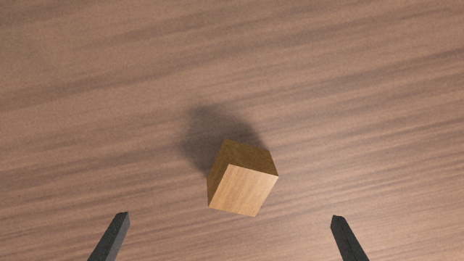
depth from camera for the block
A rough figure will do.
Answer:
0.15 m
How far back from the lens is the surface at column 323, row 130? A rough figure will do.
Answer:
0.16 m
Quick one: depth of the surface at column 310, row 101? A rough figure will do.
Answer:
0.15 m
Are my fingertips within 0.05 m of the surface at column 412, row 0?
Answer:
no
left or right of the jaws: the surface at column 310, row 101
Answer:
right
am i left of the surface at column 323, row 130
Answer:
yes
